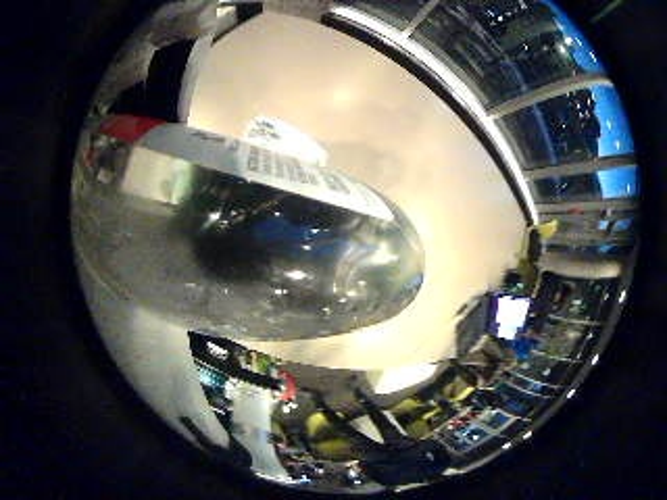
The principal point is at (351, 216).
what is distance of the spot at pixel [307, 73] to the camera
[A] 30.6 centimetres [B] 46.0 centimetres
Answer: A
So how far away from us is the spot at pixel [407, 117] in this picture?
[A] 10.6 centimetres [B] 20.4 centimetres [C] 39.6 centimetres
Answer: C
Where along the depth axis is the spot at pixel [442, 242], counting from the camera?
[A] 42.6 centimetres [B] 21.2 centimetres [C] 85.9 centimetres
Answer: A
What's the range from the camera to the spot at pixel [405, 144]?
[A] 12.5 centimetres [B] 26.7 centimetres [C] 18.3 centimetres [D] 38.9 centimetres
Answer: D
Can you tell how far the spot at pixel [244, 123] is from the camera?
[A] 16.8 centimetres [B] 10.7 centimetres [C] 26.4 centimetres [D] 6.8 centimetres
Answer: C
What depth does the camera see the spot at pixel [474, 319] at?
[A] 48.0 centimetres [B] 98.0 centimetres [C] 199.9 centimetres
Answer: A
